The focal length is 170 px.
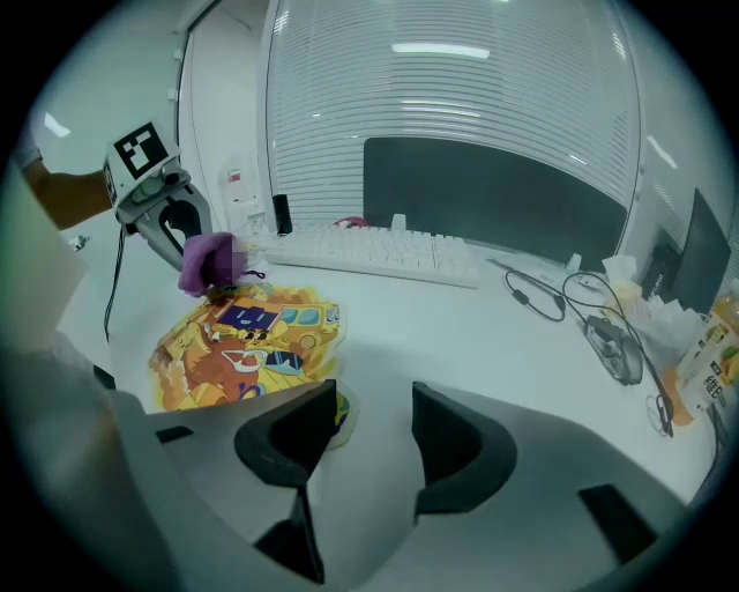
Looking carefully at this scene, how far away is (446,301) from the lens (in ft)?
0.69

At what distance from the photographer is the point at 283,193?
536mm

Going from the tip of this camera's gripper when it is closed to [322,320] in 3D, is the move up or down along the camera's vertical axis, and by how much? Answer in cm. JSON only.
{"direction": "up", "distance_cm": 2.8}

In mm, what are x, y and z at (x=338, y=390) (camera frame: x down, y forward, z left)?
(67, 114, 24)

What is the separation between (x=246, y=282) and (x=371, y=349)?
0.23 metres

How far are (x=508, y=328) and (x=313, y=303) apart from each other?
228 millimetres

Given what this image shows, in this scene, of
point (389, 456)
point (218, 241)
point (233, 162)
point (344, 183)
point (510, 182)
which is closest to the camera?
point (389, 456)

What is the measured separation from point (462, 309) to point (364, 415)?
16.1 centimetres

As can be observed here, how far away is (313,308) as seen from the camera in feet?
0.63

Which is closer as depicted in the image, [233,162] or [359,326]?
[359,326]

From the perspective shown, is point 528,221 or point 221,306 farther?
point 528,221

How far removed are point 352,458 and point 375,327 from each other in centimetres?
11.2

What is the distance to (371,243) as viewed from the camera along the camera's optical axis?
0.984ft

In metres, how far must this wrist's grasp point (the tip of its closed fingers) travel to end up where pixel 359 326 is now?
0.07

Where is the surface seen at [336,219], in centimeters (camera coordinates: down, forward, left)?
(-25.3, 53.4, 11.6)

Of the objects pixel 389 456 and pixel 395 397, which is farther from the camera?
pixel 395 397

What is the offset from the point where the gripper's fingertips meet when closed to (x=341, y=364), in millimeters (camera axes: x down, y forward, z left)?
(1, 26, 18)

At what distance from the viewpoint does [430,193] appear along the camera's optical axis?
0.39 meters

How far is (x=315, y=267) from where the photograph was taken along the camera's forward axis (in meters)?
0.28

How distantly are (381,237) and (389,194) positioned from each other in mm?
190

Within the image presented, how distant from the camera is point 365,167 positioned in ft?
1.31

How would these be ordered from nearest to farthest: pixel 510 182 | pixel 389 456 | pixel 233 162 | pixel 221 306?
pixel 389 456 → pixel 221 306 → pixel 510 182 → pixel 233 162

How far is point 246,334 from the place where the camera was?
152mm

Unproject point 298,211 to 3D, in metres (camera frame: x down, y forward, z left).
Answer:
(-0.306, 0.558, 0.263)

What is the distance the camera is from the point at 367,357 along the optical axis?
0.14m

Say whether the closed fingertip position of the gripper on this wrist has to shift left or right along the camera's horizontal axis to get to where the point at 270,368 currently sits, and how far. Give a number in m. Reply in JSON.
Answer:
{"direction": "left", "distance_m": 0.075}

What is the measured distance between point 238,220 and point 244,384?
5.689 ft
